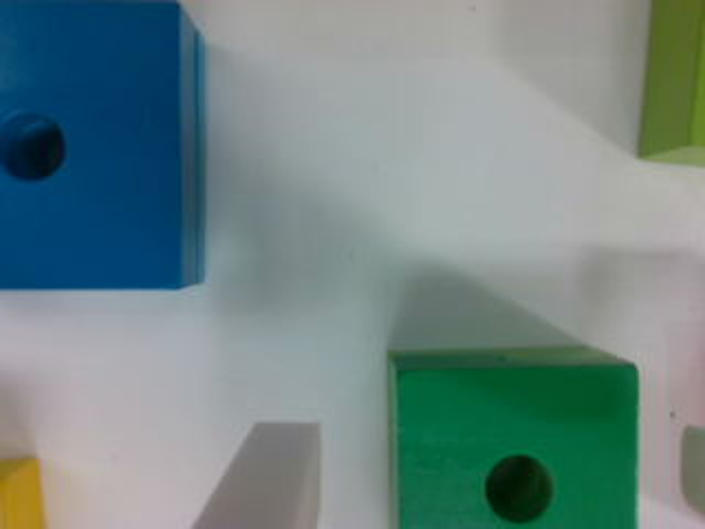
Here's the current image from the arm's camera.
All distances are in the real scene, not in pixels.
Next, the distance between the spot at (x=644, y=254) and the spot at (x=384, y=364). Answer in a sentence.
=> It comes to 8.1 centimeters.
Pick the nearer of the spot at (x=441, y=424) and the spot at (x=384, y=364). Tell me briefly.
=> Closer: the spot at (x=441, y=424)
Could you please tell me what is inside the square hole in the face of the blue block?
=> The hole in the blue block is actually round rather than square, and it looks empty.
How long would a straight line from the spot at (x=503, y=89) to the green block @ (x=512, y=439) be? Tell me briefly.
=> Close to 9.6 centimeters.
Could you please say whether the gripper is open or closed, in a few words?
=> It appears to be open.
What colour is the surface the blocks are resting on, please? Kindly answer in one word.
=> White
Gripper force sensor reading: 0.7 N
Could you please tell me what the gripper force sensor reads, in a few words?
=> It reads 0.7 N.
